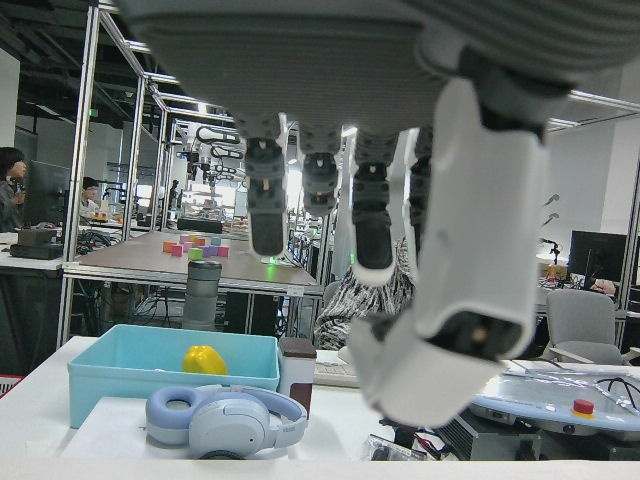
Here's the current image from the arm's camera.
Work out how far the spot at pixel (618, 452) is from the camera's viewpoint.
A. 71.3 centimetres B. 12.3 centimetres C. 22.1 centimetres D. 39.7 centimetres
A
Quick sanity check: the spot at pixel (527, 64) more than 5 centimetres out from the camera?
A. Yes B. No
A
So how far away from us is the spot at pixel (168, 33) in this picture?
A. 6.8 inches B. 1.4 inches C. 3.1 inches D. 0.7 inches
C
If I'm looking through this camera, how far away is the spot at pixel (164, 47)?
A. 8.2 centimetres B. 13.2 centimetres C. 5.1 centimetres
A
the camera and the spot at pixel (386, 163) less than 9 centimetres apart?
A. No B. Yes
A
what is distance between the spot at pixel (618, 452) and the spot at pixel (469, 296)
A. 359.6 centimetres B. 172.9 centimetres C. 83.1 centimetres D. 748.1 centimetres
C
